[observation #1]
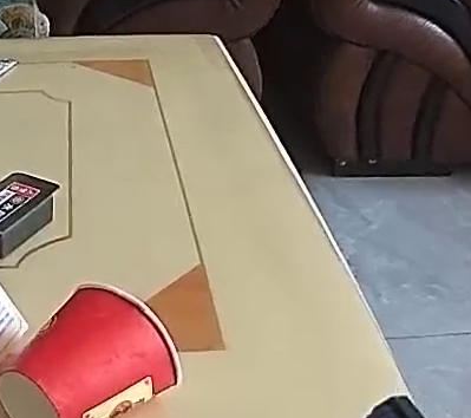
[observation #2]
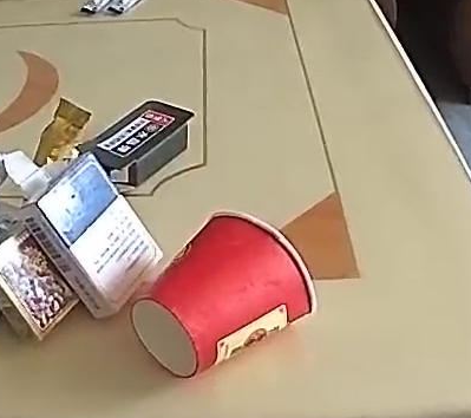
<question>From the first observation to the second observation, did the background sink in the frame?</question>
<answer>no</answer>
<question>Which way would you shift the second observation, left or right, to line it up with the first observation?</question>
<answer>left</answer>
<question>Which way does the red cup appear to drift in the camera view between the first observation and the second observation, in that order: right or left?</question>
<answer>right</answer>
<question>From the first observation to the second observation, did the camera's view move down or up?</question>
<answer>down</answer>
